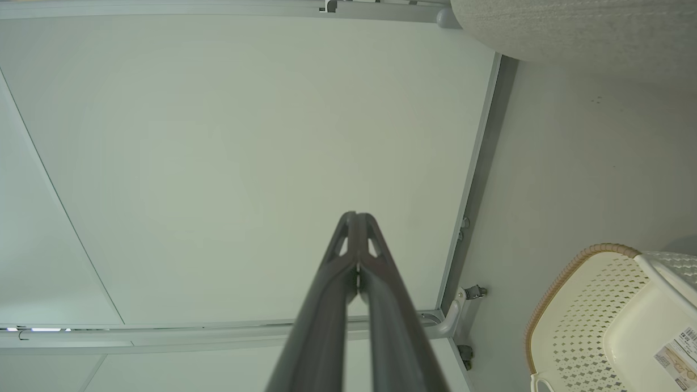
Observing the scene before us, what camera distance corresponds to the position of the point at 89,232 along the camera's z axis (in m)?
0.81

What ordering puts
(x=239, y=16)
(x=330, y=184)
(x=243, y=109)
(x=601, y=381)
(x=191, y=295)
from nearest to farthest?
1. (x=601, y=381)
2. (x=239, y=16)
3. (x=243, y=109)
4. (x=330, y=184)
5. (x=191, y=295)

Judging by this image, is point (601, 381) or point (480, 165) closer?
point (601, 381)

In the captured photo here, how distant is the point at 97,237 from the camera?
2.702ft

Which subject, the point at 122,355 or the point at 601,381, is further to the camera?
the point at 122,355

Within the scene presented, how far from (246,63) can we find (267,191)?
0.33m

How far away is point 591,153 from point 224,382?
1.08 metres

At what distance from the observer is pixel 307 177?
77.8cm

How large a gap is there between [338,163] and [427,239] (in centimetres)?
38.9

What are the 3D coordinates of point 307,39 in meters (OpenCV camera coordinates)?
(-0.093, -0.354, 0.625)

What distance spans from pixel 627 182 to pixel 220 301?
3.694 ft

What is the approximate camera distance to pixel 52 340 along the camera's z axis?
915 mm

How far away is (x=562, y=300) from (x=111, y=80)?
3.321 ft

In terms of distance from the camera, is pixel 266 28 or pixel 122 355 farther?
pixel 122 355

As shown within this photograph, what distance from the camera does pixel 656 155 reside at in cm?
39.1

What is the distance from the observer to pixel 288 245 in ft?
2.89

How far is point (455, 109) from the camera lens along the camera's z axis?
2.338 feet

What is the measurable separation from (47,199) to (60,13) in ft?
1.65

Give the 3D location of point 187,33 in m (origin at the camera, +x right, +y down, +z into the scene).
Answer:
(-0.357, -0.360, 0.603)

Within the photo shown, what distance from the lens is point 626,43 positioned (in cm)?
16.1

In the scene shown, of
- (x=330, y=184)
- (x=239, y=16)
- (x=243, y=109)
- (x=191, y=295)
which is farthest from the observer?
(x=191, y=295)

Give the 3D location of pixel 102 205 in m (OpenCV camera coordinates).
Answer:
(-0.707, 0.026, 0.775)

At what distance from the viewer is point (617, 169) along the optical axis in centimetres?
45.1
